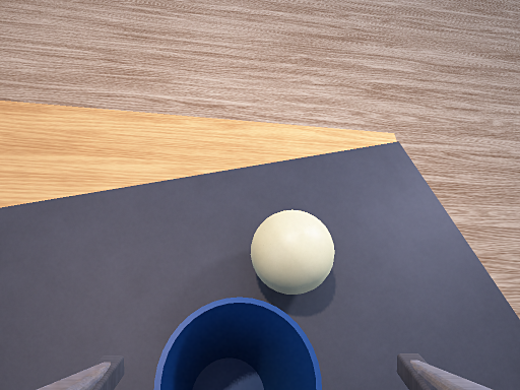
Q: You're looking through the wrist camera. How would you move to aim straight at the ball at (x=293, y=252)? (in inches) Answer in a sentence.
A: Before approaching the ball at (x=293, y=252), the arm must first move 0.9 in right and 0.4 in up.
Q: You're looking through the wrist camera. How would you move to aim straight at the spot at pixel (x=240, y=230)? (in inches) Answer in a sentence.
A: Before approaching the spot at pixel (x=240, y=230), the arm must first move 0.7 in left and 0.6 in up.
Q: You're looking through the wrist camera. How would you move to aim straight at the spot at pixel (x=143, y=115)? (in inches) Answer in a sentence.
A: Before approaching the spot at pixel (x=143, y=115), the arm must first move 5.0 in left and 5.2 in up.
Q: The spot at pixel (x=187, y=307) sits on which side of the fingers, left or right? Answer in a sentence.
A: For alignment with the spot at pixel (x=187, y=307), the direction of travel is left.
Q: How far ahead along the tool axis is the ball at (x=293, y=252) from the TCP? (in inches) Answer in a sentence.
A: The approach-axis offset between the TCP and the ball at (x=293, y=252) is 5.3 in.
